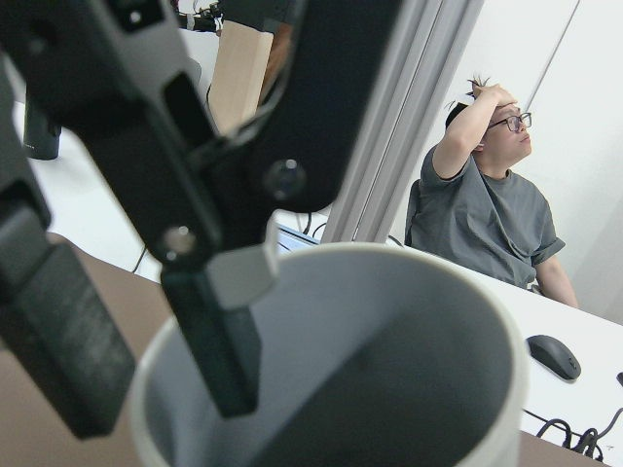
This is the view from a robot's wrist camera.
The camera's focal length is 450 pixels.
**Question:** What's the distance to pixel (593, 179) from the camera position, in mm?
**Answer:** approximately 2185 mm

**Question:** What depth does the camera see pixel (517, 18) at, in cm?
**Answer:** approximately 201.8 cm

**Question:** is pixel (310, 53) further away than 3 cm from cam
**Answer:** yep

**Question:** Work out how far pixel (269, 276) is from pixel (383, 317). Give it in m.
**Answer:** approximately 0.071 m

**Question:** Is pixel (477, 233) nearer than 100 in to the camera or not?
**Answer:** yep

